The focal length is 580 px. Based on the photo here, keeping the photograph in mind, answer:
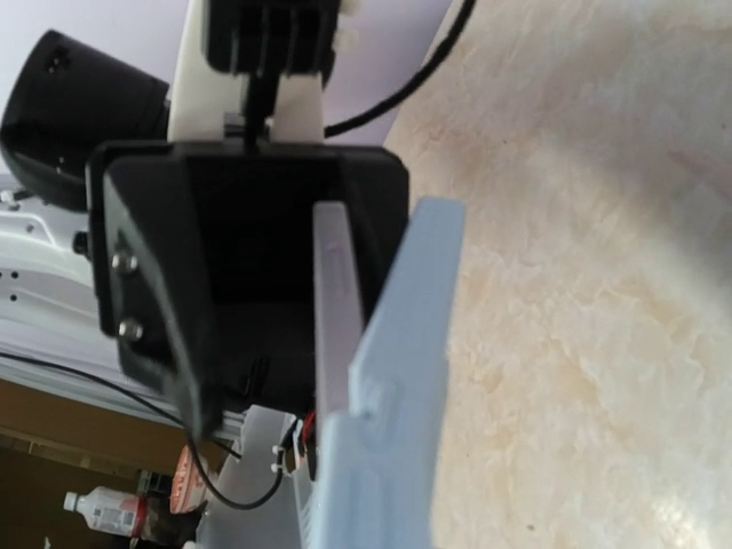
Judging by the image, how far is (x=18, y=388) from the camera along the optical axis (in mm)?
1512

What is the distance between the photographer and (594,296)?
0.272 metres

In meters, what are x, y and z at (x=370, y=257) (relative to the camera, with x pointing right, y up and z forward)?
(0.002, 0.004, 0.145)

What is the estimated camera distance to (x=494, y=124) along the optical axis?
42.2 cm

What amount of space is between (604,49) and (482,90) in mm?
147

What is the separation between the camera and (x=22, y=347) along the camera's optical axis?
0.742 m

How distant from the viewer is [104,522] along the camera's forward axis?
0.886 m

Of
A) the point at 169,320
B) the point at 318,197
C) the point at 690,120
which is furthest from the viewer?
the point at 690,120

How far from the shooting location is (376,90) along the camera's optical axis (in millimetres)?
661

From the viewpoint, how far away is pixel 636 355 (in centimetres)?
23.6

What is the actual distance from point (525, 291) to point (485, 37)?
0.268 metres

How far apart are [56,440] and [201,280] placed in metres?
1.722

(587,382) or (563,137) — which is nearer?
(587,382)

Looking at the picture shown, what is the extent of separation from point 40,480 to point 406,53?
18.720 feet

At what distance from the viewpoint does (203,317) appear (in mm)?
115

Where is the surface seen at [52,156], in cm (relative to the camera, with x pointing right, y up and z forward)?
(-12.2, 4.7, 21.3)

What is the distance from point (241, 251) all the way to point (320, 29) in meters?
0.068

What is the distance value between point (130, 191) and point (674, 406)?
8.15 inches

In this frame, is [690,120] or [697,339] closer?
[697,339]

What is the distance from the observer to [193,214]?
139mm

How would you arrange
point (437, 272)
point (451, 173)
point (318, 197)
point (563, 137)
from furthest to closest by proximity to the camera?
point (451, 173) > point (563, 137) > point (318, 197) > point (437, 272)

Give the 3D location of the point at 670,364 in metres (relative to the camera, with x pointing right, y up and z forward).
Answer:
(0.126, -0.036, 0.218)

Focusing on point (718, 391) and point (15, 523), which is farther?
point (15, 523)
